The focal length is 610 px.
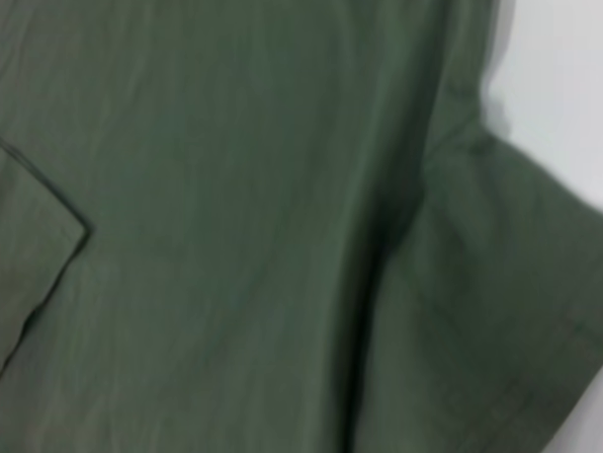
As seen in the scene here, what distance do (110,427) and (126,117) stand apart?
7.56 inches

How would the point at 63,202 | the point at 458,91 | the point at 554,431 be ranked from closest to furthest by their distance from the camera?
the point at 554,431
the point at 458,91
the point at 63,202

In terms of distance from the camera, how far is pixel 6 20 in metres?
0.53

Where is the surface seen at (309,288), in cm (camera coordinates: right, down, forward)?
(0.4, 2.9, 29.0)

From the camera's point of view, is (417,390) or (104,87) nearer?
(417,390)

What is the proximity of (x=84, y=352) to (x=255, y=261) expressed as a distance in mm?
132

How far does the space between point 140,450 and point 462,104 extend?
0.774ft

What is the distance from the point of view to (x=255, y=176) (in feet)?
1.07

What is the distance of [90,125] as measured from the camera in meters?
0.42

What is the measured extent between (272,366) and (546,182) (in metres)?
0.15

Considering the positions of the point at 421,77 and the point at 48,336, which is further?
the point at 48,336

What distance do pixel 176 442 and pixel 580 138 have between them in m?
0.23

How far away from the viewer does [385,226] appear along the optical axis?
0.901 feet

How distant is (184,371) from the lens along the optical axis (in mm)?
320

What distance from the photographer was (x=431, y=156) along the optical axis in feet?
0.89

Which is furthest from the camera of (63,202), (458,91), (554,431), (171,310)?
(63,202)

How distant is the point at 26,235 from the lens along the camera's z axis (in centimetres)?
42.7

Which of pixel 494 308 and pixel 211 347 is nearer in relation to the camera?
pixel 494 308

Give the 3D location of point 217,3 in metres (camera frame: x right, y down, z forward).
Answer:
(-0.052, -0.137, 0.380)

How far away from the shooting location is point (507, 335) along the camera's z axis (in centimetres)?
23.7

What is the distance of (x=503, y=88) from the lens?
0.26 meters

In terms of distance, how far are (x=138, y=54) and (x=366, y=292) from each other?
9.57 inches

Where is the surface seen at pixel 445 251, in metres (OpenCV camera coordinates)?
(0.060, 0.011, 0.257)
